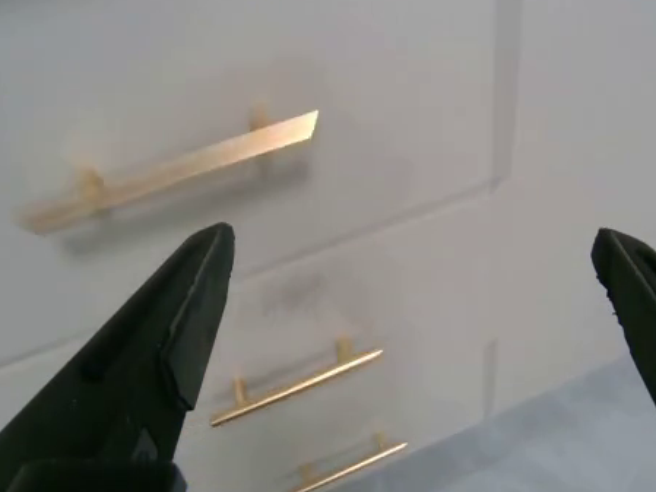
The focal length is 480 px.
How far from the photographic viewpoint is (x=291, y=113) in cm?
23.8

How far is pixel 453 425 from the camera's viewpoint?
57.1cm

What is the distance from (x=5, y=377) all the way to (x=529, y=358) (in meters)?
0.473

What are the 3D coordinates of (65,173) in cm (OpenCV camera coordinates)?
(-11.8, -3.3, 22.7)

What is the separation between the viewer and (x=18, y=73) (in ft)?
0.644

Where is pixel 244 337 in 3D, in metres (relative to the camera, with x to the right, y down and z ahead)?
(-0.057, 0.064, 0.336)

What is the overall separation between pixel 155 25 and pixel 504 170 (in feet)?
0.716

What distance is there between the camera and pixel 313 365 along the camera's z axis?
0.383 metres

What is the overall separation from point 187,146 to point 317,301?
144mm

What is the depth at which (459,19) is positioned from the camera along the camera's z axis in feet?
0.754

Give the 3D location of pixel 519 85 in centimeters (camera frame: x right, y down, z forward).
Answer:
(11.1, -9.4, 26.5)

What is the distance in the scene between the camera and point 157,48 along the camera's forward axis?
20.4cm

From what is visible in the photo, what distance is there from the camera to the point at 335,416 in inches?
17.65

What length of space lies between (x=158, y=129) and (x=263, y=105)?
1.93 inches

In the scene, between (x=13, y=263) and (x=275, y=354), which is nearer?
(x=13, y=263)

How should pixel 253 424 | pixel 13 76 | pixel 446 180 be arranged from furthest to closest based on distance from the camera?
pixel 253 424, pixel 446 180, pixel 13 76

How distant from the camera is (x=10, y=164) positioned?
21.9cm

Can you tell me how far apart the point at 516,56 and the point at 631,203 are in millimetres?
214

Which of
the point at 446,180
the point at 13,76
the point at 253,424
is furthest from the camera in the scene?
the point at 253,424

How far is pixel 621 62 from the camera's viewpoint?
27.4 centimetres

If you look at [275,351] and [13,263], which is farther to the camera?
[275,351]

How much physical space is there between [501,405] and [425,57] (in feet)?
1.597

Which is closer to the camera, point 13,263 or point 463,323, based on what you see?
point 13,263
